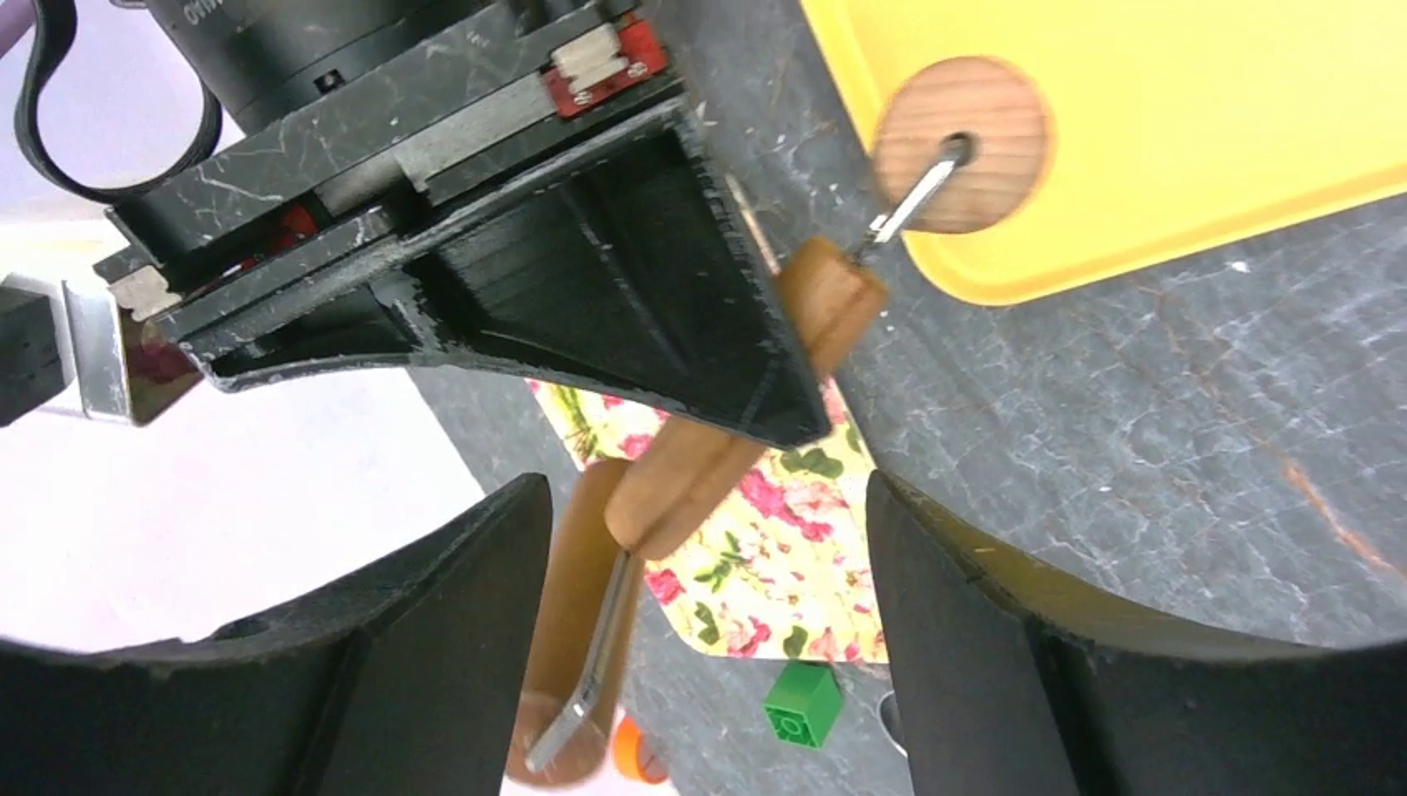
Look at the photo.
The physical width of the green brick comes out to 4.4 centimetres.
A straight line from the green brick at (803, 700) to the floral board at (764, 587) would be 7.2 centimetres long.
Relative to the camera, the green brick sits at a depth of 44.4 centimetres.
